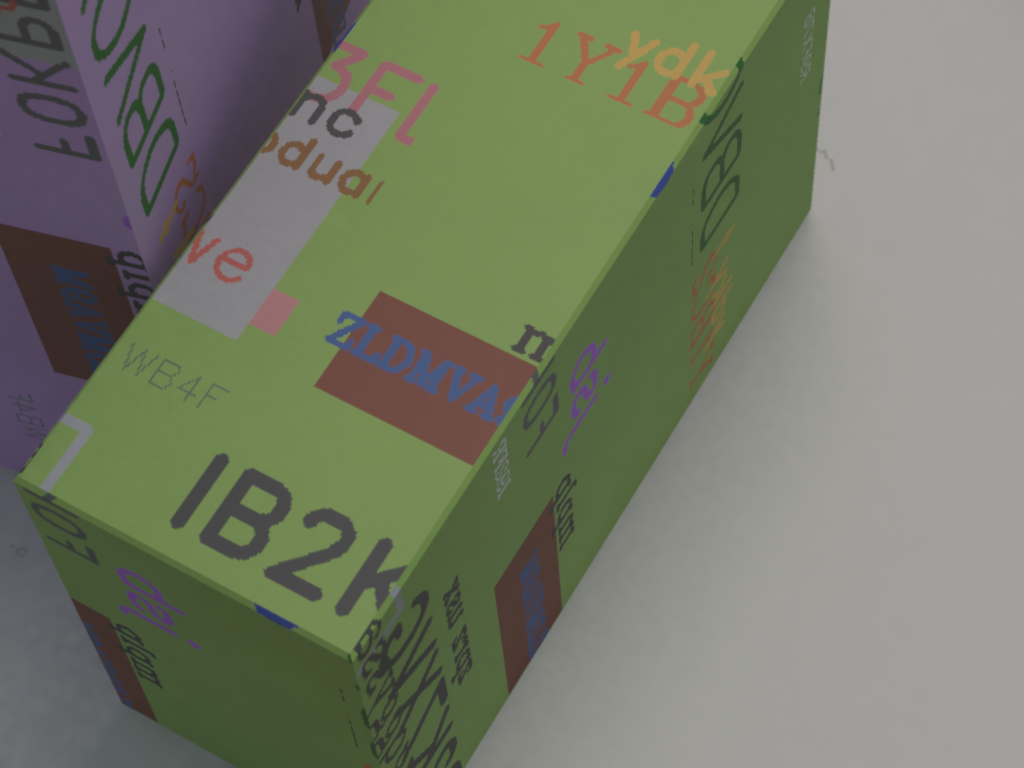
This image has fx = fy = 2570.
Determine whether the point at x=275, y=537 is located at a distance greater than 30 cm from the camera. True or false? True
Determine whether the point at x=406, y=19 is located at a distance greater than 30 cm from the camera. True or false? True
Determine whether the point at x=553, y=174 is located at a distance greater than 80 cm from the camera. True or false? False
Determine whether the point at x=69, y=195 is located at a distance greater than 20 cm from the camera. True or false? True
Determine whether the point at x=159, y=440 is located at a distance greater than 90 cm from the camera. True or false? False
Determine whether the point at x=632, y=463 is located at a distance greater than 30 cm from the camera. True or false? True
